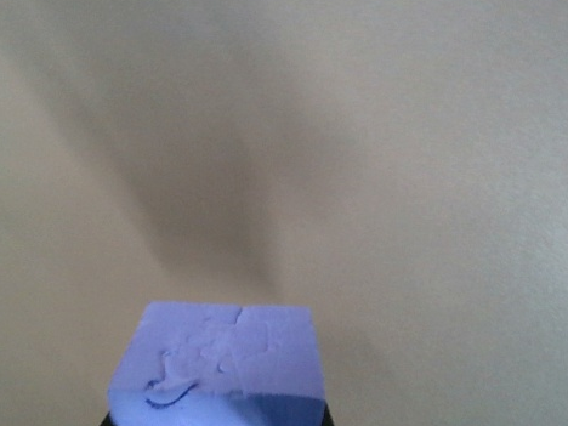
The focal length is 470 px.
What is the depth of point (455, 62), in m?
0.20
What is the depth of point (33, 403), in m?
0.37
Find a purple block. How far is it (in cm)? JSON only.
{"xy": [216, 392], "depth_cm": 12.8}
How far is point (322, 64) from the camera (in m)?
0.21
